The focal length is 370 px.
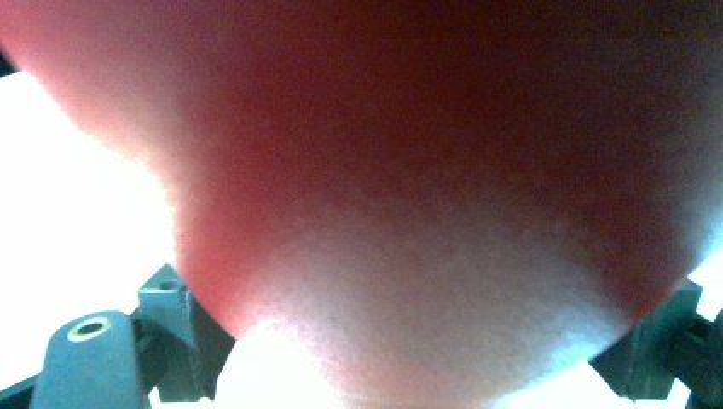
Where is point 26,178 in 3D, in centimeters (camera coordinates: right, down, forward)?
(-21.5, -1.8, 23.6)

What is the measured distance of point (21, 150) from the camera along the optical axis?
255 millimetres

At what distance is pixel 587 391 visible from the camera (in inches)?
5.06

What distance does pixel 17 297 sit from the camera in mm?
179

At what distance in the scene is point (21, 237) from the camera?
8.02 inches

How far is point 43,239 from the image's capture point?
202 mm

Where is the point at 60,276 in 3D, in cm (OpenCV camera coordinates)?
(-15.2, 3.6, 18.6)

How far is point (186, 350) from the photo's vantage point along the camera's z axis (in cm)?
6.8

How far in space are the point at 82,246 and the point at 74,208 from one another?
0.033 meters

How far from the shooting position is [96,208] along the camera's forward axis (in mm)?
217

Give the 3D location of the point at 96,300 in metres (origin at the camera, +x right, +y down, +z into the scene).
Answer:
(-0.127, 0.046, 0.176)

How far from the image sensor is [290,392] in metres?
0.147

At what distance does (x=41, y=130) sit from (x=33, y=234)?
0.364ft

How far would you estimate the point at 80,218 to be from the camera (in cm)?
21.2
